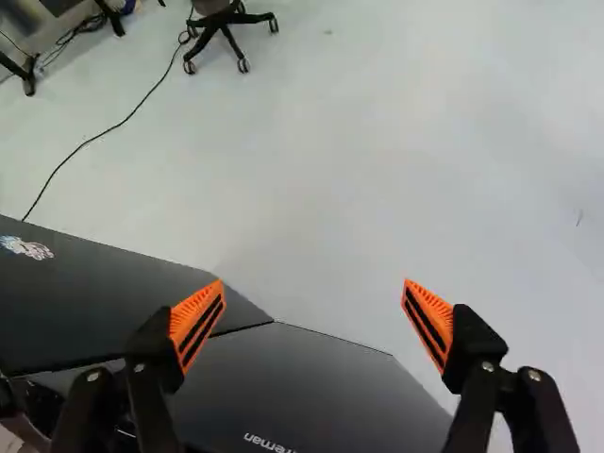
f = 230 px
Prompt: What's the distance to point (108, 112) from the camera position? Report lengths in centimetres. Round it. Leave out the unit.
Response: 149

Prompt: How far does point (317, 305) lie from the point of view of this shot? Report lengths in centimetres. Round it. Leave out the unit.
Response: 92

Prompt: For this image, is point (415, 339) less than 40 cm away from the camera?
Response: no

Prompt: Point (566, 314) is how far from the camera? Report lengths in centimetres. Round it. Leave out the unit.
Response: 77

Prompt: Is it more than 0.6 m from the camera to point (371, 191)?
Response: yes

